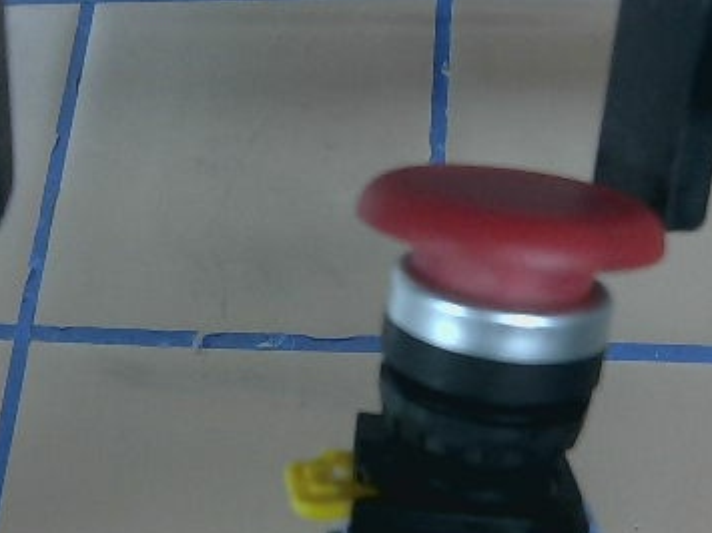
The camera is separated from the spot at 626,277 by 0.517 meters.
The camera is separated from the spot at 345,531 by 0.125 meters.
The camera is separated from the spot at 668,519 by 0.467 meters.
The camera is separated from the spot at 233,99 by 0.588 meters.
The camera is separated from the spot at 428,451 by 0.118 meters.
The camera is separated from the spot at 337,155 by 0.565 meters.
